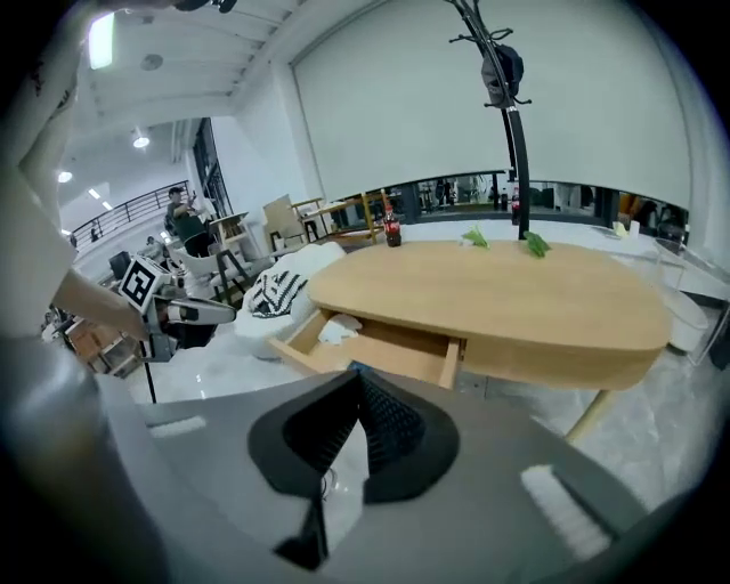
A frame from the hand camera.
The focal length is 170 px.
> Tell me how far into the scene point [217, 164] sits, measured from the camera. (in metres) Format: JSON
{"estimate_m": 2.918}
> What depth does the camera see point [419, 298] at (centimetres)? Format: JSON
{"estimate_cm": 32.3}
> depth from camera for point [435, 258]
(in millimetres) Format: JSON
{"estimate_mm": 481}
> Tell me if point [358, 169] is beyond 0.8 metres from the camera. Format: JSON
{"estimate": true}
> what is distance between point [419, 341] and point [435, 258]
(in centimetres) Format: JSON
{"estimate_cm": 25.4}
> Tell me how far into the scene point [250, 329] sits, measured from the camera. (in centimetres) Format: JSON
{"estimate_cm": 76.6}
